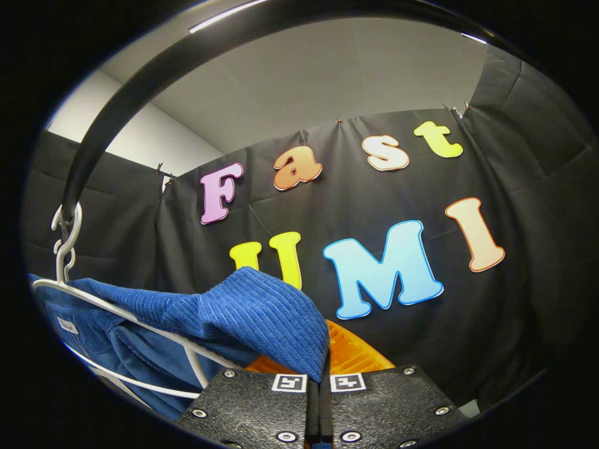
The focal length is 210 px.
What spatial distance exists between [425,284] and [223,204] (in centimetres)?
87.2

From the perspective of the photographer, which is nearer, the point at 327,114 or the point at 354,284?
the point at 354,284

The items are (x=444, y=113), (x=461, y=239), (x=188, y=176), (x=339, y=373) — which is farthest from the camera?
(x=188, y=176)

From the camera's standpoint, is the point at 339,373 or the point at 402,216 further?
the point at 402,216

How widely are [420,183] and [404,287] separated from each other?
0.411 metres

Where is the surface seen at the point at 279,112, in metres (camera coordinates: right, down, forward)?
(-0.271, -1.489, 1.991)

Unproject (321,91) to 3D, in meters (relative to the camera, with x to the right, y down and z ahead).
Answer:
(0.190, -1.619, 1.669)

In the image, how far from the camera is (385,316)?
49.6 cm

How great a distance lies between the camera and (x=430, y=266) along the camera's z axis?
1.627 feet

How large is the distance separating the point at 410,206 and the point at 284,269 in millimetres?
495

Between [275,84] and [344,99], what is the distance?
0.775m

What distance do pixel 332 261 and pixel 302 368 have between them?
550mm

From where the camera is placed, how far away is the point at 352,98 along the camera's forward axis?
174.0 cm

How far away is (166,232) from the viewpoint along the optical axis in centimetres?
82.9

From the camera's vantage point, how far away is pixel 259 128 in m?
2.244

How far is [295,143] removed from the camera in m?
0.860

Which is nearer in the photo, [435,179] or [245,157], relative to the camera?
[435,179]

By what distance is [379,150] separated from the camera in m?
0.705

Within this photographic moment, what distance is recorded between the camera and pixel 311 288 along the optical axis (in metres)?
0.614

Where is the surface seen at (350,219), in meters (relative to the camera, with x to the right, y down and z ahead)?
(0.169, -0.021, 0.650)

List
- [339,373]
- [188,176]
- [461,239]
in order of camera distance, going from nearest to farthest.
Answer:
[339,373] → [461,239] → [188,176]

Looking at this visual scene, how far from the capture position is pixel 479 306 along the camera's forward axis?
0.374 m

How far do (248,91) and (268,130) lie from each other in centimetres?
69.8
